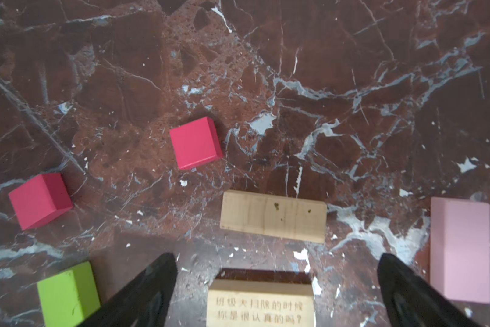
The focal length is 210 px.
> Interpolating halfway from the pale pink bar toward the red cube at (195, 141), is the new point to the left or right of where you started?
Left.
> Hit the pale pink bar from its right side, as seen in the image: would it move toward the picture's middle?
Yes.
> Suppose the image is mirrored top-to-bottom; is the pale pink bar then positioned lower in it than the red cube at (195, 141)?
No.
